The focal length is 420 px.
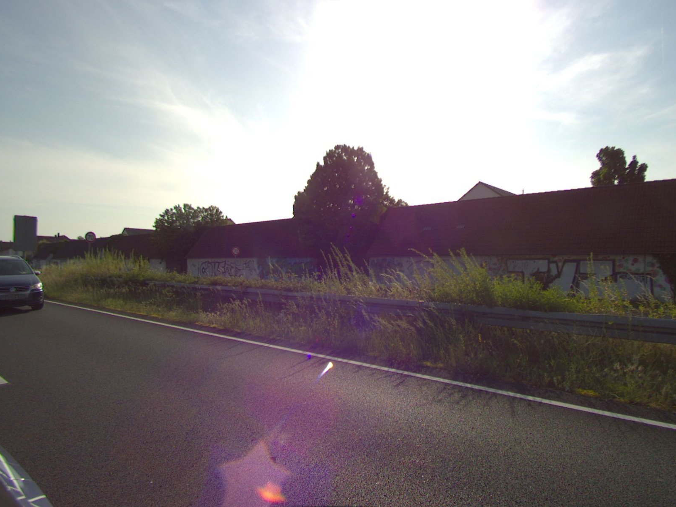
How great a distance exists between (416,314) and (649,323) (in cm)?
333

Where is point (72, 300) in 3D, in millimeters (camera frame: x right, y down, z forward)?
(-9968, 1713, 15822)

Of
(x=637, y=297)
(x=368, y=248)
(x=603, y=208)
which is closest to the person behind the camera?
(x=637, y=297)

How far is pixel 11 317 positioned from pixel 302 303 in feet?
27.3

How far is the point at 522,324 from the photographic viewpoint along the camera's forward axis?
6.29 metres

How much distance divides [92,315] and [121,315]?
846 mm

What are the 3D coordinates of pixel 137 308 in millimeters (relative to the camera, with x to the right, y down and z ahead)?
(-5937, 1593, 12503)

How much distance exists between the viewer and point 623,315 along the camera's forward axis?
5.56 metres

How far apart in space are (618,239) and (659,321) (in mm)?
20522

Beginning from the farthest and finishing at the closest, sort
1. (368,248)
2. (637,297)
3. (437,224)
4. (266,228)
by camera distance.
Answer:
(266,228) > (368,248) > (437,224) > (637,297)

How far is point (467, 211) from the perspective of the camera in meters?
30.5

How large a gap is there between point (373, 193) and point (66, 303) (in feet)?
75.4

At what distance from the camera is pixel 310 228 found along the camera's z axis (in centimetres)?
3348

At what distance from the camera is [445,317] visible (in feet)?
23.5

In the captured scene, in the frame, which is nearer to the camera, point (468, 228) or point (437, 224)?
point (468, 228)

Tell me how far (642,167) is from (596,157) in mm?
3222

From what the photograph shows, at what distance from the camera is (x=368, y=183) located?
111ft

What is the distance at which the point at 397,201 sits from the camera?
3916cm

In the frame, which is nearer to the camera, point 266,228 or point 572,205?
point 572,205

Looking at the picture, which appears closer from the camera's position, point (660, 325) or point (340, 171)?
point (660, 325)

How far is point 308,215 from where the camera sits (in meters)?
33.8

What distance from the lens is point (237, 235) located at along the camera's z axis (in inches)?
1972

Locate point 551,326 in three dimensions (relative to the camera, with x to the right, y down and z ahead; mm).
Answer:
(3129, 1041, 6183)
